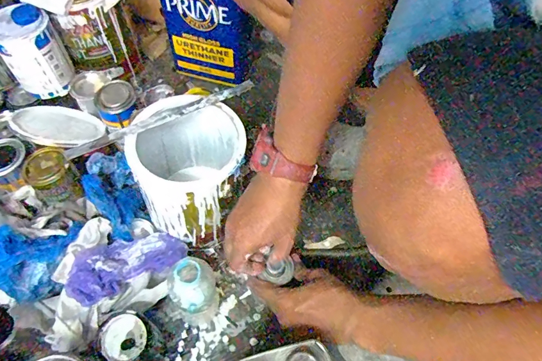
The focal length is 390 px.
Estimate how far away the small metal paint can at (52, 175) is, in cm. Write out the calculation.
Edges: (38, 149), (71, 201)
Physical size ~ 10.0 cm
Apparent size = sqrt((71 - 38)**2 + (201 - 149)**2) = 62 px
Distance from the camera = focal length * physical size / apparent size = 390 * 10.0 / 62 = 62.9 cm
